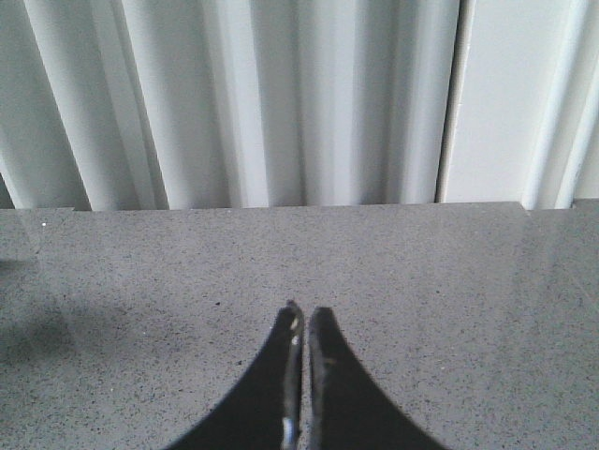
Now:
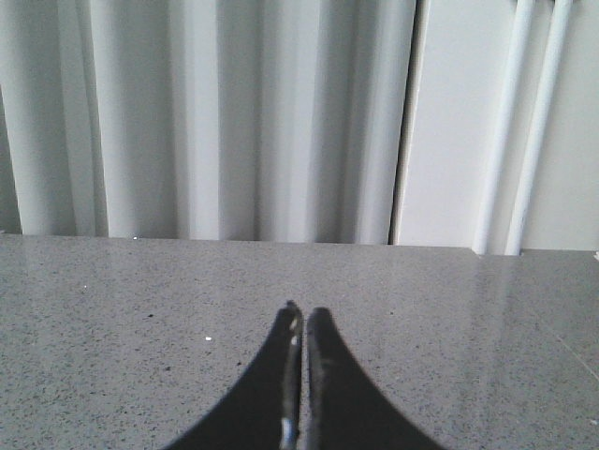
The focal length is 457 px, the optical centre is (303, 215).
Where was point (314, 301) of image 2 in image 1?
[362, 280]
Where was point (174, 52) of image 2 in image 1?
[208, 28]
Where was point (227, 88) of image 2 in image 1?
[265, 61]
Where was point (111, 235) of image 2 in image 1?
[170, 205]
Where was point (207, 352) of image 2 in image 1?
hidden
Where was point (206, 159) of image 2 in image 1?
[250, 133]
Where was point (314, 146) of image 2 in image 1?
[357, 113]
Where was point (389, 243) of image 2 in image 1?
[437, 197]
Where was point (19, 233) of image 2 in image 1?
[87, 210]
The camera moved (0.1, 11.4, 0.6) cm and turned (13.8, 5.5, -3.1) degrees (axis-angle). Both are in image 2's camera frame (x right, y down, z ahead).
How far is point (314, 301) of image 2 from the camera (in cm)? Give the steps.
Same point in image 1: (362, 280)
Lens distortion: small
With the camera's turn undone = (362, 280) rotated by (-13.8, -5.5, 3.1) degrees = (313, 400)
Disparity in y = 400 − 301 = 99 px
Pixels from centre = 400 − 215 = 185 px
Depth = (focal length × move down − pixels from centre × move ahead) ÷ disparity = (457 × 11.4 − 185 × 0.6) ÷ 99 = (5209.8 − 111) ÷ 99 = 5098.8 ÷ 99 = 51.5 cm
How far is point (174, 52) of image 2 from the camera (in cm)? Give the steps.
Same point in image 1: (208, 28)
Lens distortion: small
With the camera's turn undone = (208, 28) rotated by (-13.8, -5.5, 3.1) degrees = (176, 139)
Disparity in y = 139 − 52 = 87 px
Pixels from centre = 139 − 215 = -76 px
Depth = (focal length × move down − pixels from centre × move ahead) ÷ disparity = (457 × 11.4 − (-76) × 0.6) ÷ 87 = (5209.8 − (-45.6)) ÷ 87 = 5255.4 ÷ 87 = 60.4 cm
